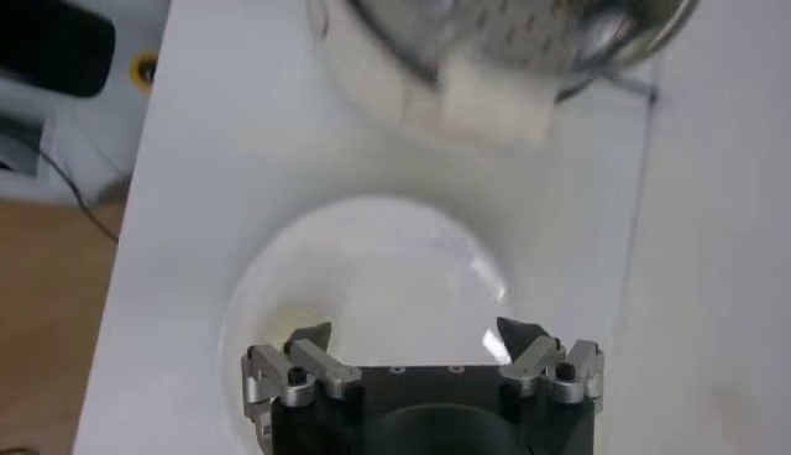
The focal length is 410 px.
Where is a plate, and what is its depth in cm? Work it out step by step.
Pixel: (377, 267)
Edges: (220, 356), (491, 256)
Size in pixels = sqrt((491 - 220)^2 + (356 - 256)^2) = 289 px
Real size: about 29.4 cm
Distance from the camera = focal length * real size / size in pixels = 410 * 29.4 / 289 = 41.7 cm
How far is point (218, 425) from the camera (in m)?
0.392
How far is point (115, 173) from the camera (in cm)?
83.3
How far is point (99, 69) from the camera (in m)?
0.780
